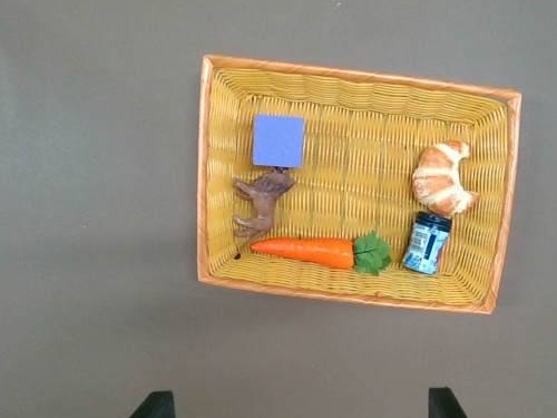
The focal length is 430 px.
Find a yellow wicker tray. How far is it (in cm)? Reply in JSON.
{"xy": [370, 122], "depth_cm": 57.7}
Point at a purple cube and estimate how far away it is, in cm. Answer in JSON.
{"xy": [279, 135], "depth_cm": 51.9}
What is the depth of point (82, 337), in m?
0.618
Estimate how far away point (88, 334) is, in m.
0.617
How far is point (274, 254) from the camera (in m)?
0.588
